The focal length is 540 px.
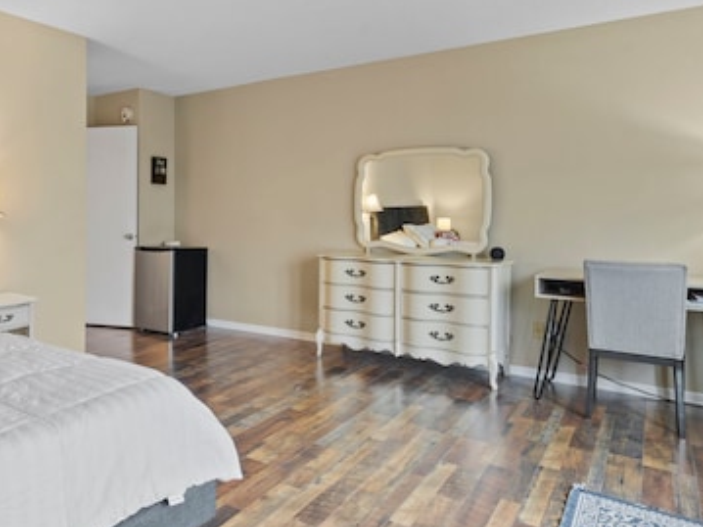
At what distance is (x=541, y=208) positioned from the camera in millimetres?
4235

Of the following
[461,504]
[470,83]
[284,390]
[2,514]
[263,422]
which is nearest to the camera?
[2,514]

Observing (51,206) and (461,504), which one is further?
(51,206)

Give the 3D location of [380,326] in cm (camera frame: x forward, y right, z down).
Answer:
(429, 18, 46)

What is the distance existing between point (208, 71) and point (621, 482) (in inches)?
162

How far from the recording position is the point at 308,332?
509 cm

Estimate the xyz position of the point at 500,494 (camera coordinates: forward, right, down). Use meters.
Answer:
(2.50, 0.58, 0.95)

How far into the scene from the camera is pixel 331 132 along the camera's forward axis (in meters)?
4.88

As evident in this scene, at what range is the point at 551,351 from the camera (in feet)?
13.3

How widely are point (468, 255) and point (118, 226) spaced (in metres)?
3.36

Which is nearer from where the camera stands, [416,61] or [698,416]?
[698,416]

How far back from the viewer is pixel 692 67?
3779 millimetres

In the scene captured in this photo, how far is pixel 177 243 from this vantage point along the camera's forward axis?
5571 millimetres

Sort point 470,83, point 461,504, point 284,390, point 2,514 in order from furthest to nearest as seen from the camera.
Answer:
1. point 470,83
2. point 284,390
3. point 461,504
4. point 2,514

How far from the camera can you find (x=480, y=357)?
3.96 metres

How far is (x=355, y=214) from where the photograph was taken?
4.80 metres

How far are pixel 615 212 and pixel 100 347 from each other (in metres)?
4.08

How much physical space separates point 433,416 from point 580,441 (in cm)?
73

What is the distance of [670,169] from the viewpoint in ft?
12.7

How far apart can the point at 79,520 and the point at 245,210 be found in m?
4.18

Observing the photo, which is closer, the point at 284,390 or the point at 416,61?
the point at 284,390

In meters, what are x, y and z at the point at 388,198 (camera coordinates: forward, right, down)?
(4.62, 0.27, -0.56)

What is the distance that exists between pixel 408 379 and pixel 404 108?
2.18 m
